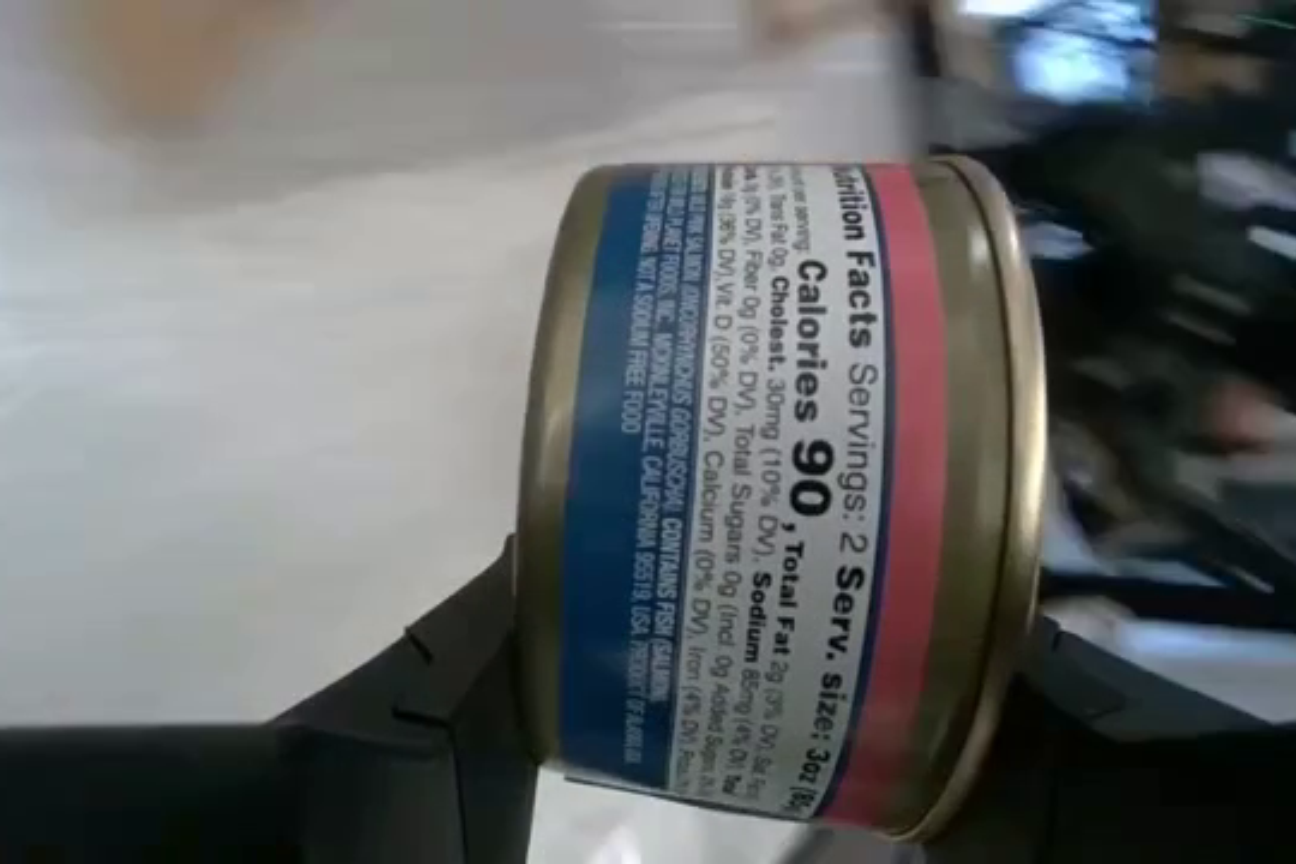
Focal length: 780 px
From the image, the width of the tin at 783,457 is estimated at 4.6cm.
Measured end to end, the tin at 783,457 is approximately 6.8cm.
